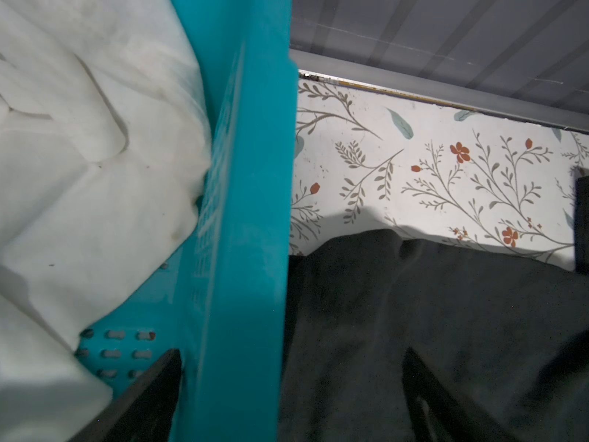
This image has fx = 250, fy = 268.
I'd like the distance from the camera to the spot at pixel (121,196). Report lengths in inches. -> 5.6
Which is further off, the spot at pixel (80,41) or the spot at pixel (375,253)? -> spot at pixel (375,253)
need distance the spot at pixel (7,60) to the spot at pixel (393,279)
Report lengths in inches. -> 8.6
